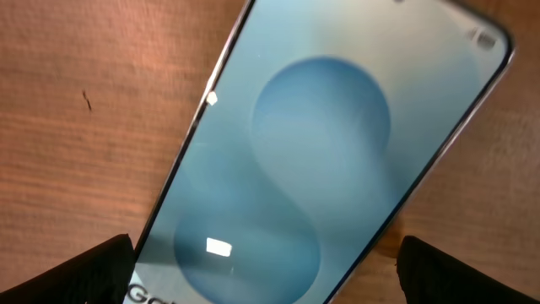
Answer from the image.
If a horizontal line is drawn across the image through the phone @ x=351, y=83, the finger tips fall below it.
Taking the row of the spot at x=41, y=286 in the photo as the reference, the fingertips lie above it.
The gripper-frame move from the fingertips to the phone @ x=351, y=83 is 3 centimetres right, 5 centimetres up and 2 centimetres forward.
